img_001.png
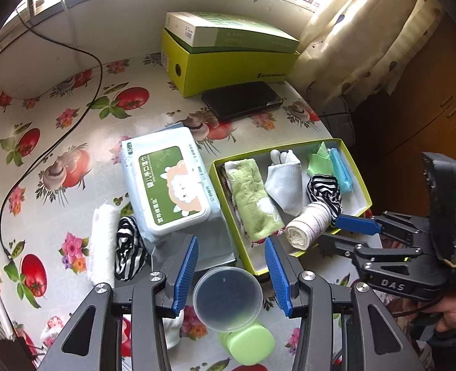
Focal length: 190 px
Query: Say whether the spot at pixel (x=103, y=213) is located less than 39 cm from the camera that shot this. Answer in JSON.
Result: {"estimate": true}
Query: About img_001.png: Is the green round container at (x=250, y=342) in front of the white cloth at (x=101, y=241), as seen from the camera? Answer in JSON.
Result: {"estimate": true}
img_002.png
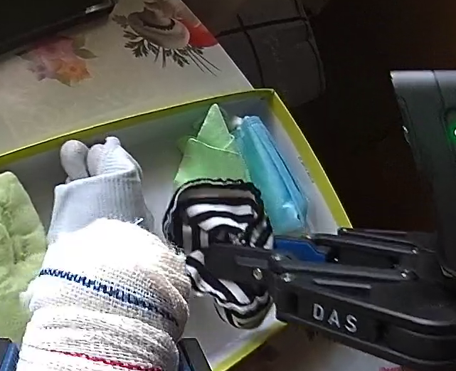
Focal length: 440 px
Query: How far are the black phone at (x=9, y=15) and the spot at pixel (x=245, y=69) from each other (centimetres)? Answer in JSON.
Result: {"estimate_cm": 44.8}
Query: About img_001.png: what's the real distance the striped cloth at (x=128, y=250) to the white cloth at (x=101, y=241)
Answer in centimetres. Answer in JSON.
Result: {"estimate_cm": 3.8}
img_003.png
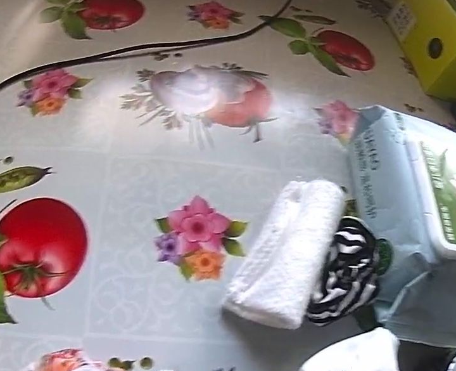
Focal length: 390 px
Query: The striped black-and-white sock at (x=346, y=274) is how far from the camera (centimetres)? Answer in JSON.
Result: {"estimate_cm": 22.1}
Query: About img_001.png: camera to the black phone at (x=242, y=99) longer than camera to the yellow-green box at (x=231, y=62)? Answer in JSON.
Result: {"estimate": true}
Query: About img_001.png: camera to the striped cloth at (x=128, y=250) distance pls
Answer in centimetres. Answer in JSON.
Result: {"estimate_cm": 17.6}
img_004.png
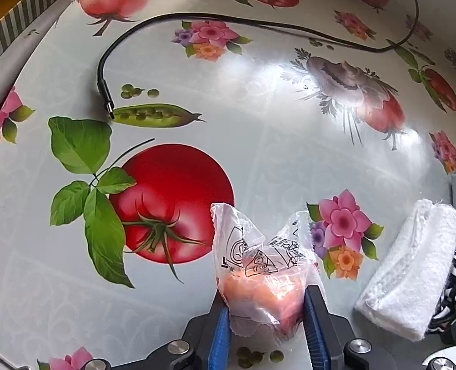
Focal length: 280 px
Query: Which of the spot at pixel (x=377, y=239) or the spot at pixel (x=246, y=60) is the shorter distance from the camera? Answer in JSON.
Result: {"estimate": "spot at pixel (x=377, y=239)"}
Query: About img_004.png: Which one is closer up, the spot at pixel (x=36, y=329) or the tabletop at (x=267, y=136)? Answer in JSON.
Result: {"estimate": "spot at pixel (x=36, y=329)"}
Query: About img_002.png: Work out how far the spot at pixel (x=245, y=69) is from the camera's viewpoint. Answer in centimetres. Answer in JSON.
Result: {"estimate_cm": 68.3}
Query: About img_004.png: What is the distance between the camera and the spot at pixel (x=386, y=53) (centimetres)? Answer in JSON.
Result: {"estimate_cm": 25.8}
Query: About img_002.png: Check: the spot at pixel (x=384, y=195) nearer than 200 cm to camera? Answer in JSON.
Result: {"estimate": true}
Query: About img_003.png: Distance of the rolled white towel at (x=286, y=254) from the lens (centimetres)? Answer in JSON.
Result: {"estimate_cm": 22.3}
